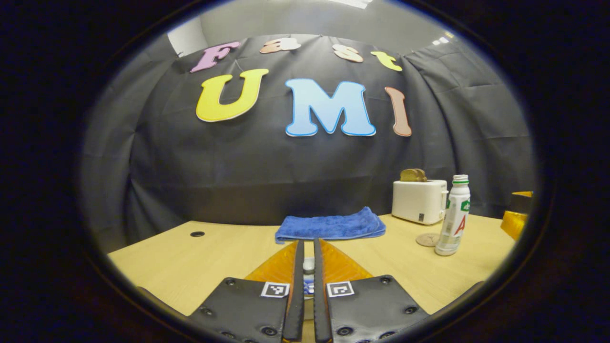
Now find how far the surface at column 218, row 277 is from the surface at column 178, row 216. 53.6 cm
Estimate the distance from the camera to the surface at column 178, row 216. 52.1 cm
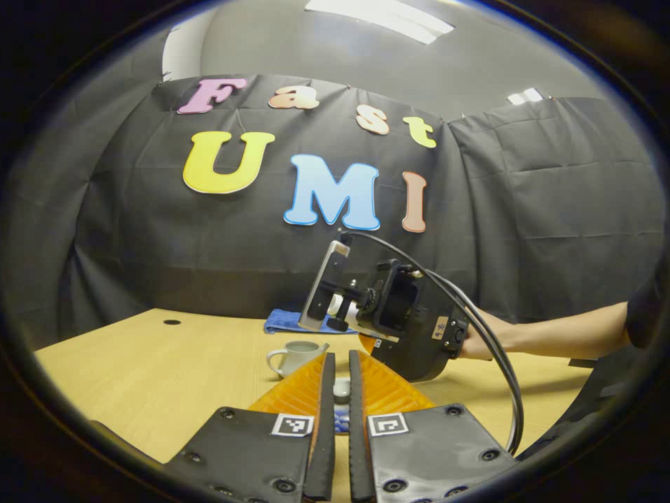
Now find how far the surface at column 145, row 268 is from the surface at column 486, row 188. 154.7 cm
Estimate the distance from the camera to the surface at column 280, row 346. 48.8 cm
